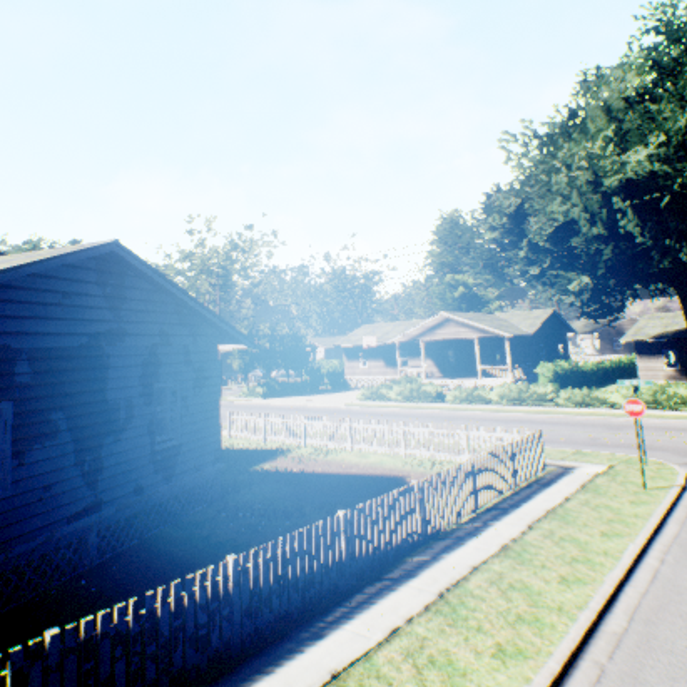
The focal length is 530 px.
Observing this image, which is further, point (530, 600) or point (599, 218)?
point (599, 218)

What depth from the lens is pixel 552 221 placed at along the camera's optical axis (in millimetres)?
31971

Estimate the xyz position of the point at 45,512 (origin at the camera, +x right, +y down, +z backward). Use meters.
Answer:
(-5.56, 3.08, -10.07)

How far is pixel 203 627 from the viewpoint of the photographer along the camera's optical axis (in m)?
7.47

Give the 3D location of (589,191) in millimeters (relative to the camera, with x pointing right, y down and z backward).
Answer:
(13153, -8346, -28994)

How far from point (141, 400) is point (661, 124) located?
89.1 ft

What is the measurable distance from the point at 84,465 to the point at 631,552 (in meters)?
10.7

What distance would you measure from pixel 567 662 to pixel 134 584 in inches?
286

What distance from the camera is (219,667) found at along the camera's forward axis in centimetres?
749

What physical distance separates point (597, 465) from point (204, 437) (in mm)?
12181

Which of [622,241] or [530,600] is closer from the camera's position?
[530,600]

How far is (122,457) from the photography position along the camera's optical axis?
39.5 feet

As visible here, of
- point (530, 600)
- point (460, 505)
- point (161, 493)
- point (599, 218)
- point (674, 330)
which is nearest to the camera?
point (530, 600)

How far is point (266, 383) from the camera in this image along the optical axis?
168 ft

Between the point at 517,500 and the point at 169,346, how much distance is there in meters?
9.70

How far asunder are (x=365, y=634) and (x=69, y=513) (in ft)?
20.2

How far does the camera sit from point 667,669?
7.57 metres

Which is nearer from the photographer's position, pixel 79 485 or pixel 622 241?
pixel 79 485

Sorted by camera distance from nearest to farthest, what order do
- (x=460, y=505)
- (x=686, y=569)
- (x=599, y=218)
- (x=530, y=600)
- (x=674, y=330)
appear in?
(x=530, y=600)
(x=686, y=569)
(x=460, y=505)
(x=599, y=218)
(x=674, y=330)

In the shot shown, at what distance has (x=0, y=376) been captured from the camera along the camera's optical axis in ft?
29.9

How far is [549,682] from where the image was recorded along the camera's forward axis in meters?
7.12

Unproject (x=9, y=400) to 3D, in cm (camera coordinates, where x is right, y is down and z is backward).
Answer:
(-593, 97, -927)

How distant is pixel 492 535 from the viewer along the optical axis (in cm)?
1211
